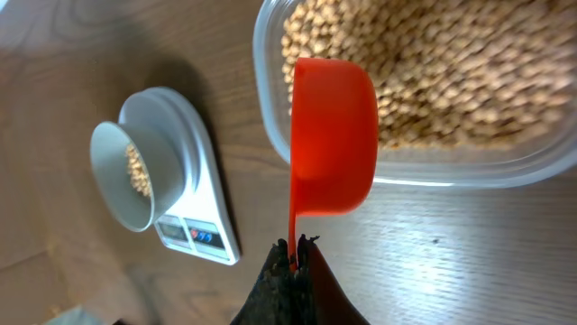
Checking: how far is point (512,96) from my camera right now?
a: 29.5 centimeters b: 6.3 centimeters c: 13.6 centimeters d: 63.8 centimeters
c
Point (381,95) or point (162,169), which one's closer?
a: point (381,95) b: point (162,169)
a
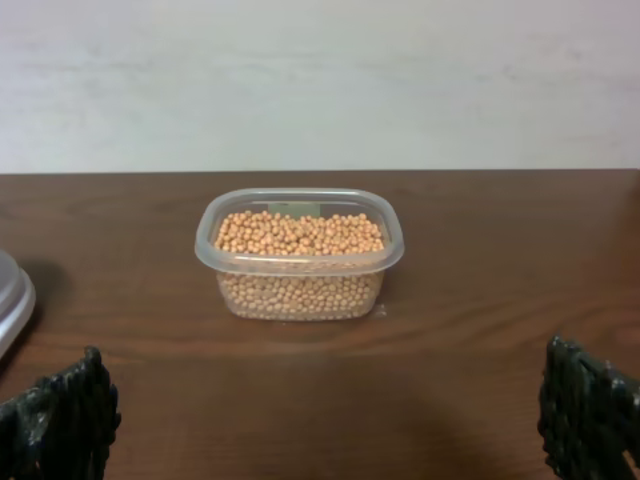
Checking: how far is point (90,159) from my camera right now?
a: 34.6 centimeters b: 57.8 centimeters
b
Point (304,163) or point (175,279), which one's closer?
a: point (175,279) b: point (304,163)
a
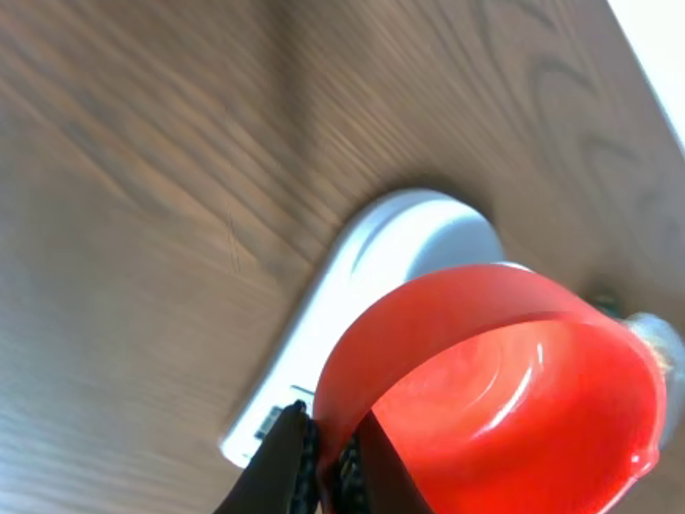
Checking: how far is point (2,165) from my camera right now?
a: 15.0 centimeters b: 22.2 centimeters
b
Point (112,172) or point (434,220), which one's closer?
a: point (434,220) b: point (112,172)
b
